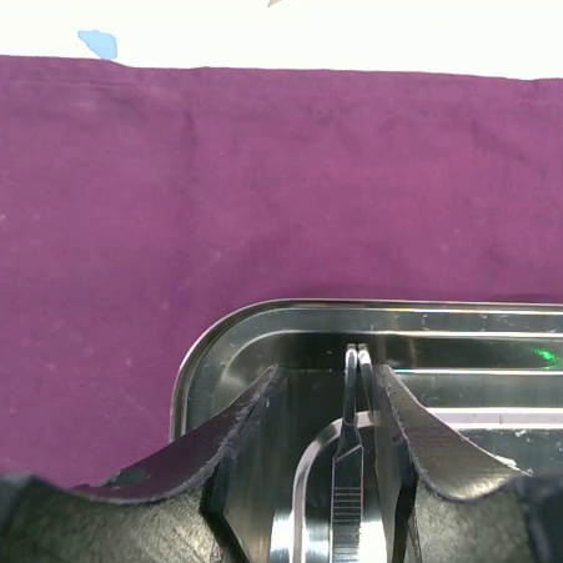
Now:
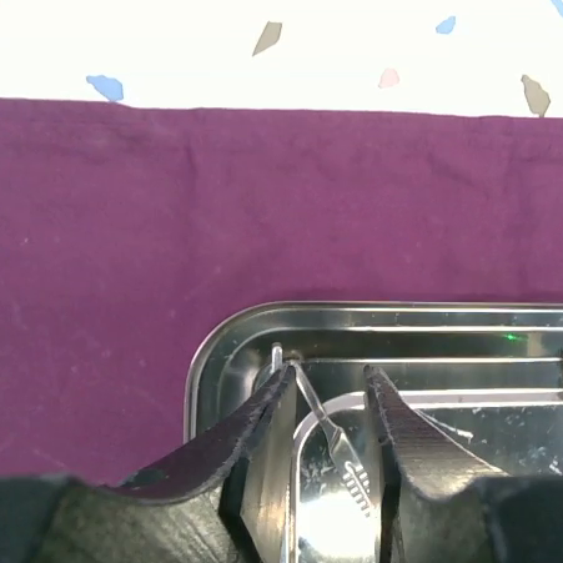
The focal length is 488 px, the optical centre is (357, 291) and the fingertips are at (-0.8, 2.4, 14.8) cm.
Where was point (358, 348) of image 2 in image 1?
[377, 356]
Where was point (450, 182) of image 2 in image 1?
[497, 157]
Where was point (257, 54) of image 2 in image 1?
[272, 5]
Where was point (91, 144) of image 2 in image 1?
[78, 107]
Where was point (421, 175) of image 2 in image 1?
[462, 148]
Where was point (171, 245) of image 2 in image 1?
[166, 226]
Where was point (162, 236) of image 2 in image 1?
[156, 216]
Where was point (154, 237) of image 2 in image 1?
[146, 217]
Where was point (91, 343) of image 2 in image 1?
[72, 338]
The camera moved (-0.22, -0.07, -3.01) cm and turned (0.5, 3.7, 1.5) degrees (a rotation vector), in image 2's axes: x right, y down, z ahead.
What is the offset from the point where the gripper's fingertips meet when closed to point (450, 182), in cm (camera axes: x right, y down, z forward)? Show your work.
In image 1: (497, 157)
Lens distortion: small
Without the rotation = (497, 157) rotated by (-0.5, -3.7, -1.5) degrees = (460, 161)
Disparity in y = 161 - 182 = -21 px
Pixels from centre = 161 - 291 = -130 px
Depth = (focal length * move down - pixels from centre * move ahead) / disparity = (488 * (-0.07) - (-130) * (-3.01)) / (-21) = (-34.16 - 391.3) / (-21) = -425.46 / (-21) = 20.3 cm
Right of the camera = (x - centre x) * depth / focal length = (450 - 357) * 20.3 / 488 = 3.9 cm
Down from the camera = (y - centre y) * depth / focal length = (182 - 291) * 20.3 / 488 = -4.5 cm
Offset = (right, down, depth) - fingertips = (3.9, -4.5, 20.3) - (-0.8, 2.4, 14.8) = (4.7, -6.9, 5.5) cm
Between the fingers? no
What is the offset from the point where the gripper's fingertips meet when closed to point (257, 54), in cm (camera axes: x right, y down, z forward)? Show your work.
In image 1: (272, 5)
Lens distortion: small
Without the rotation = (272, 5) rotated by (-0.5, -3.7, -1.5) degrees = (232, 10)
Disparity in y = 10 - 54 = -44 px
Pixels from centre = 10 - 291 = -281 px
Depth = (focal length * move down - pixels from centre * move ahead) / disparity = (488 * (-0.07) - (-281) * (-3.01)) / (-44) = (-34.16 - 845.81) / (-44) = -879.97 / (-44) = 20.0 cm
Right of the camera = (x - centre x) * depth / focal length = (257 - 357) * 20.0 / 488 = -4.1 cm
Down from the camera = (y - centre y) * depth / focal length = (54 - 291) * 20.0 / 488 = -9.7 cm
Offset = (right, down, depth) - fingertips = (-4.1, -9.7, 20.0) - (-0.8, 2.4, 14.8) = (-3.3, -12.1, 5.2) cm
Between the fingers? no
